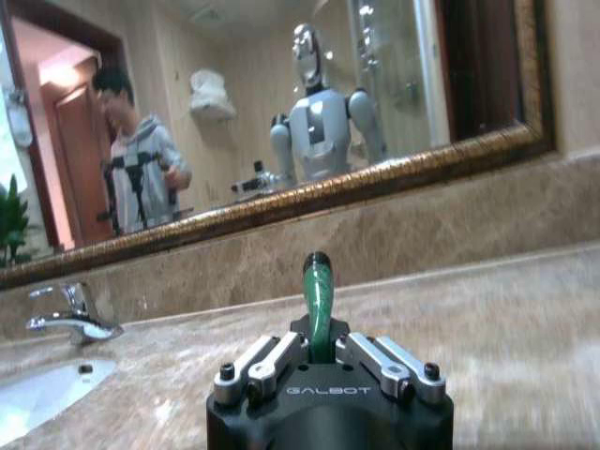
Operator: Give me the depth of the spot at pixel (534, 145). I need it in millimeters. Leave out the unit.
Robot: 538
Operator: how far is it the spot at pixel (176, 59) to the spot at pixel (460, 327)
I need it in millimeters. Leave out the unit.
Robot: 1618
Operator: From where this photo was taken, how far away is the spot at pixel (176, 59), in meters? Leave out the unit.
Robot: 1.553
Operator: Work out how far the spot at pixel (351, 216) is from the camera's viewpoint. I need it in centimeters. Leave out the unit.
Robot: 63.7
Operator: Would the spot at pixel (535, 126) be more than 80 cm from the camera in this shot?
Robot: No.
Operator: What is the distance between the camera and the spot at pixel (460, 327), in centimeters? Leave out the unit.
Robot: 39.9
